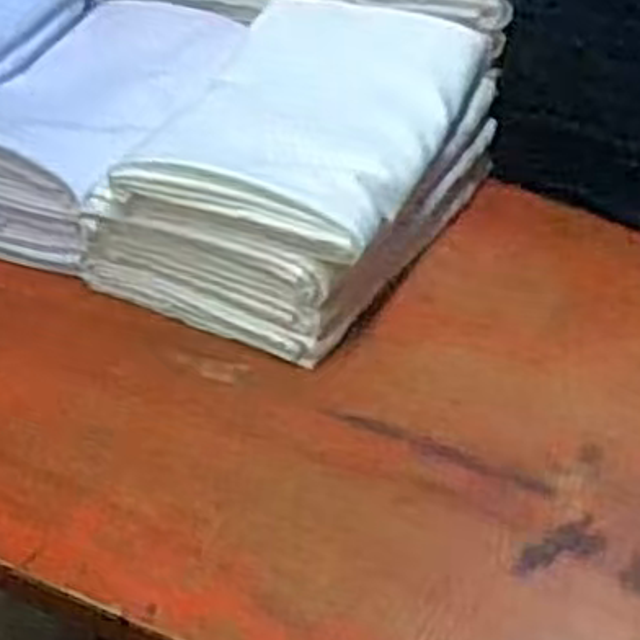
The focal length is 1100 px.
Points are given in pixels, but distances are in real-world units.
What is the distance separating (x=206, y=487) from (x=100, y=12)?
734 millimetres

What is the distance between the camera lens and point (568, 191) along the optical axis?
4.081 ft

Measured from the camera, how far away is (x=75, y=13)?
4.659ft

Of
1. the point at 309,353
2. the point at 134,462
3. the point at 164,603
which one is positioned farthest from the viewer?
the point at 309,353

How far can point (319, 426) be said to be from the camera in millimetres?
955

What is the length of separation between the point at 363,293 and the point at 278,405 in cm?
16.4

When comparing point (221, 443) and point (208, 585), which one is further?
point (221, 443)

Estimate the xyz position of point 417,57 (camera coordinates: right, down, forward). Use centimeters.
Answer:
(10.1, -27.4, 120.6)

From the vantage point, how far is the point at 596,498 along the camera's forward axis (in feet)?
2.90

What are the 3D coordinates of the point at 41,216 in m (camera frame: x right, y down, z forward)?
(-0.285, -0.106, 1.126)

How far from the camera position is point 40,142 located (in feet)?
3.74

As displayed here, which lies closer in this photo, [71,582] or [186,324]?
[71,582]

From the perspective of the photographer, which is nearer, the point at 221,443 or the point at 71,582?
the point at 71,582

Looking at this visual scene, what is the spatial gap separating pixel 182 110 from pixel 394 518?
1.791 ft

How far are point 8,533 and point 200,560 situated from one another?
15.6cm

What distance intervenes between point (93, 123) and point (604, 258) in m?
0.56

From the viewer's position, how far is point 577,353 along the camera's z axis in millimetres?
1036

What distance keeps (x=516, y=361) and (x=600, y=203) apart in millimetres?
287

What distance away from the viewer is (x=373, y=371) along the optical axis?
101.3cm

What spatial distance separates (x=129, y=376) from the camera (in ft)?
3.39

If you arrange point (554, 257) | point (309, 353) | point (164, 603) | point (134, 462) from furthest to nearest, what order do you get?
point (554, 257)
point (309, 353)
point (134, 462)
point (164, 603)

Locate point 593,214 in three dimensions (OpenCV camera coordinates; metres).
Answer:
(0.296, -0.112, 1.238)

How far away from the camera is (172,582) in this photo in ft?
2.66
